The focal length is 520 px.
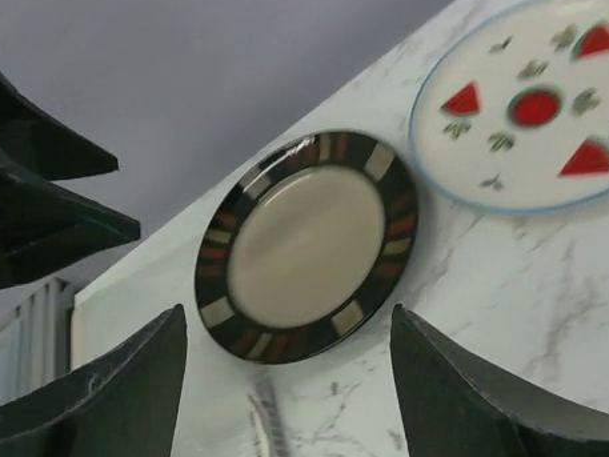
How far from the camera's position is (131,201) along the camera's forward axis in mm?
646

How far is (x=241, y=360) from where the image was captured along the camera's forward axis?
440 millimetres

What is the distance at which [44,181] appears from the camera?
11.00 inches

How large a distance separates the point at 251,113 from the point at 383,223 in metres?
0.260

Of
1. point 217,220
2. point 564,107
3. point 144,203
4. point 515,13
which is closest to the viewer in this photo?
point 564,107

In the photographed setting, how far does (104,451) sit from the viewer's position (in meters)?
0.082

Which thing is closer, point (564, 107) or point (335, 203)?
point (564, 107)

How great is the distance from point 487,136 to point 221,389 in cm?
30.0

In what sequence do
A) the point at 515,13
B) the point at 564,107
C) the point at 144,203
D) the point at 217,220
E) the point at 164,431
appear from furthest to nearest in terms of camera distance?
the point at 144,203 > the point at 217,220 > the point at 515,13 > the point at 564,107 > the point at 164,431

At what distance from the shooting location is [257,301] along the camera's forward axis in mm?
459

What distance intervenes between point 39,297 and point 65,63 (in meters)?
0.331

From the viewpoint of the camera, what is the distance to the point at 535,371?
12.63 inches

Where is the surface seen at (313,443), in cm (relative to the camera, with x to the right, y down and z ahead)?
(0.7, 15.7, 37.6)

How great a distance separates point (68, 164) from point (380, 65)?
1.055 feet

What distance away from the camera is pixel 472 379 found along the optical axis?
0.092 metres

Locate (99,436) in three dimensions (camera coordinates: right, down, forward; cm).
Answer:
(-3.2, 3.3, 8.0)

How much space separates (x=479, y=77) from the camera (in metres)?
0.451

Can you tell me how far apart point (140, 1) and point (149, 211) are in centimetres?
26.0

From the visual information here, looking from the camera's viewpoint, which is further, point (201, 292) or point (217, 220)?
point (217, 220)

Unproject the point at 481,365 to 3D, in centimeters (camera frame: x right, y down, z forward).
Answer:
(3.4, 2.6, 9.9)

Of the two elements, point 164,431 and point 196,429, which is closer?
point 164,431

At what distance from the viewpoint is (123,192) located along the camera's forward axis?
634 millimetres

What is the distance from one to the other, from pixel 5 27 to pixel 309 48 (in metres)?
0.297
